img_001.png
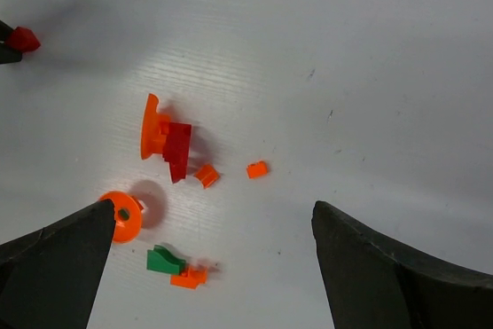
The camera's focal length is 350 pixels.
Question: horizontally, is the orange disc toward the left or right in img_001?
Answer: left

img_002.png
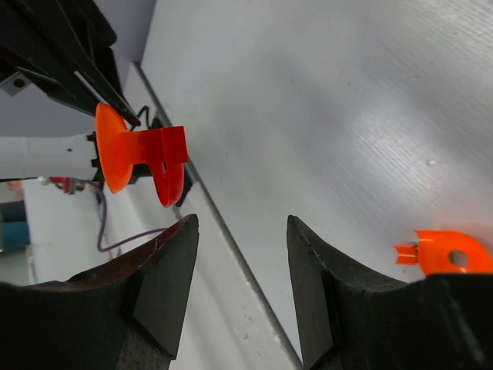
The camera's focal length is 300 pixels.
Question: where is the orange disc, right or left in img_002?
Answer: left

